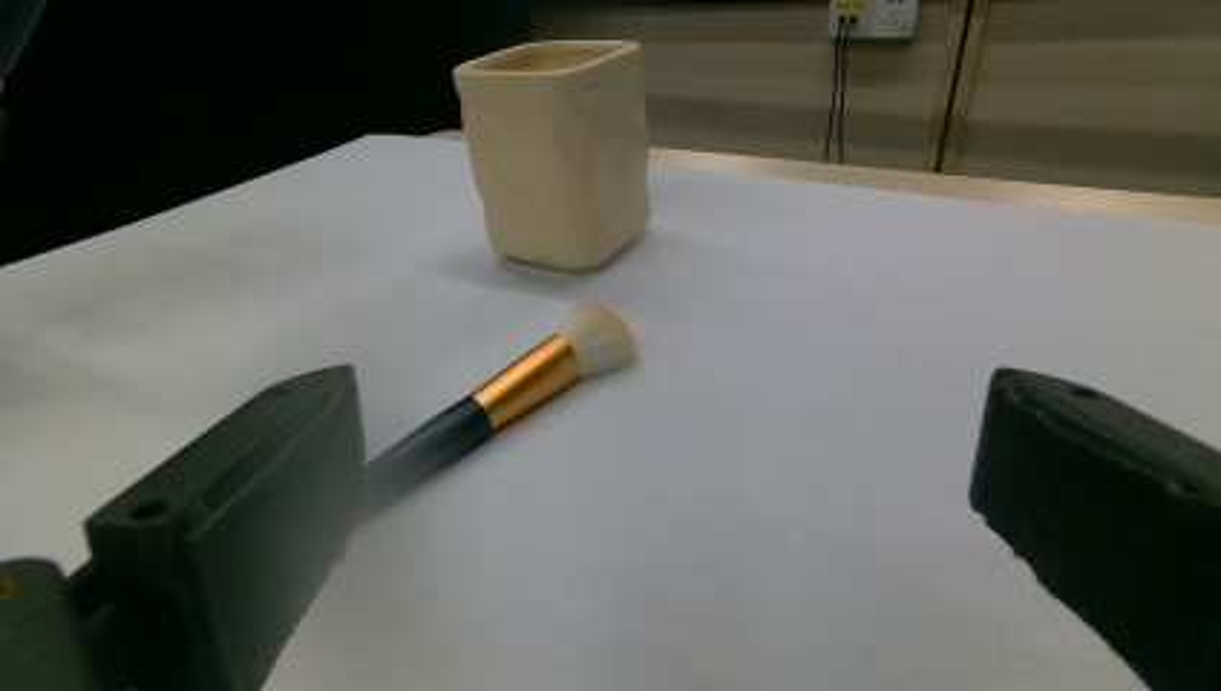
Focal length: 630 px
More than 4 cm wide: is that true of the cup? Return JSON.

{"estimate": true}

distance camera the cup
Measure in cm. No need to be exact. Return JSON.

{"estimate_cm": 29}

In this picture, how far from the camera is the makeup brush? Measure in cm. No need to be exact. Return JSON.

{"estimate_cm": 27}

